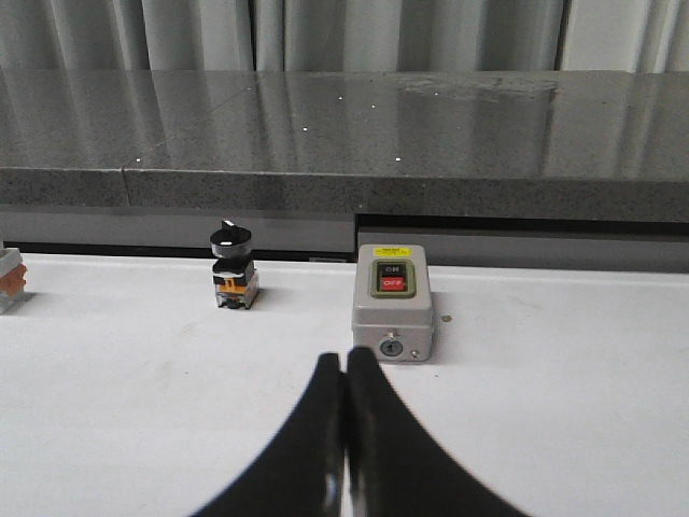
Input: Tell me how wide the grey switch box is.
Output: around 0.055 metres
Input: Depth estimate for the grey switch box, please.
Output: around 0.375 metres
